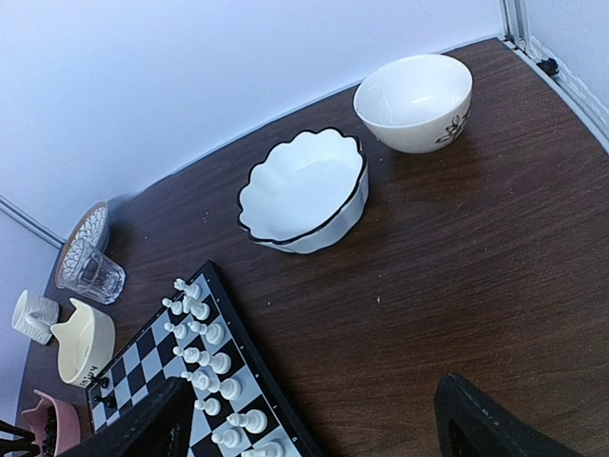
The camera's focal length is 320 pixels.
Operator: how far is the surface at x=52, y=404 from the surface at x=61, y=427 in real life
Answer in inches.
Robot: around 3 inches
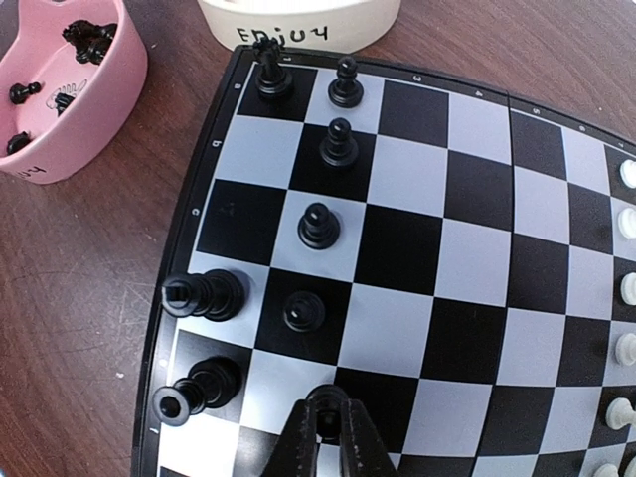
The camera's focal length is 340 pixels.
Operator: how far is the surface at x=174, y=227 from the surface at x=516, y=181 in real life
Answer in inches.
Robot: around 6 inches
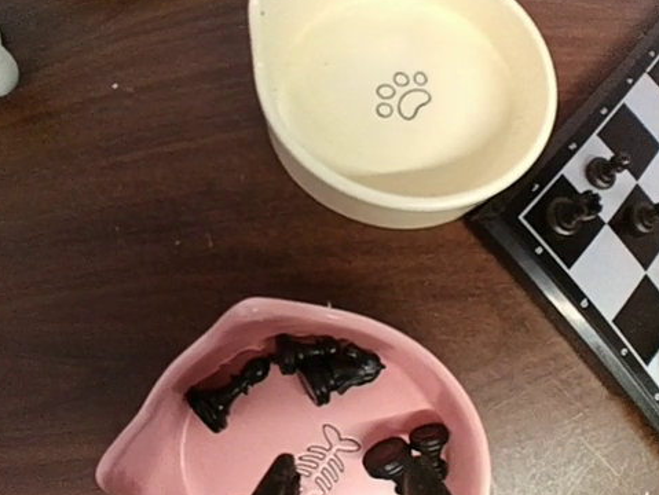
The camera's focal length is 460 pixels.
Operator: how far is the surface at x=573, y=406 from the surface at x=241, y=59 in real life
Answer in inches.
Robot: around 9 inches
